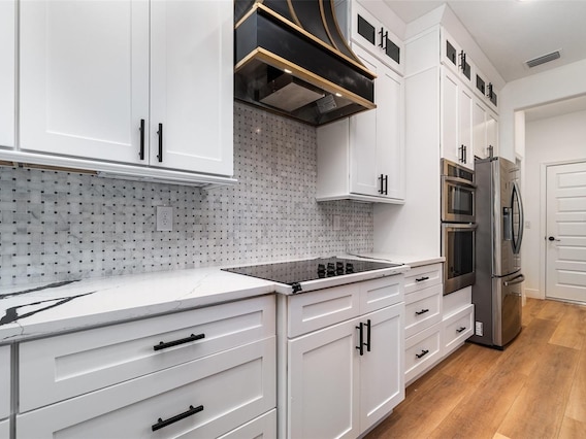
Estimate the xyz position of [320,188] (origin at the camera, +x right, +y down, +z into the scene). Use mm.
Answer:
(205, -236, 2246)

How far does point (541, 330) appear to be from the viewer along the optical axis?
3.30 meters

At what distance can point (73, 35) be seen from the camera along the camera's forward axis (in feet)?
3.30

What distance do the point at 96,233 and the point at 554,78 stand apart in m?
4.67

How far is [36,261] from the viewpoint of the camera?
3.85 ft

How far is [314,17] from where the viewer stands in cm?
169

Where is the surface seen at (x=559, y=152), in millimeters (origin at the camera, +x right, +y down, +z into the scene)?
(4025, -1019, 4536)

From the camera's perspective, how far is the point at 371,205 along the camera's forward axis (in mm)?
2820

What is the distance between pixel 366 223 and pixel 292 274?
1508mm

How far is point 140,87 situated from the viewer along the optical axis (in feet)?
3.76

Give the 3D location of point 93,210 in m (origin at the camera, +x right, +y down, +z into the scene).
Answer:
(-0.88, -0.04, 1.31)

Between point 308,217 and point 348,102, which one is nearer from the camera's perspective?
point 348,102

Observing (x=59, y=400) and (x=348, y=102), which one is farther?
(x=348, y=102)

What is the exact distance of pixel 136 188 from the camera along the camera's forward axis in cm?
144

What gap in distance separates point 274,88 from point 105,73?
85 centimetres

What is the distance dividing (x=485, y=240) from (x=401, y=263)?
1425 millimetres

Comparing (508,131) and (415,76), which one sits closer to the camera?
(415,76)

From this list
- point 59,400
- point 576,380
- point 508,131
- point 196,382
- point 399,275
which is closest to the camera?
point 59,400

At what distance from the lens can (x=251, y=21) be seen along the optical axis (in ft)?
4.51

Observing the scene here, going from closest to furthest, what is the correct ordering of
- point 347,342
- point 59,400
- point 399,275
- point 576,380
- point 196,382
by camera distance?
point 59,400 < point 196,382 < point 347,342 < point 399,275 < point 576,380

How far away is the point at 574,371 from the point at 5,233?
12.1 feet

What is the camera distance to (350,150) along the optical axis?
209cm

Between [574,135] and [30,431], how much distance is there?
628cm
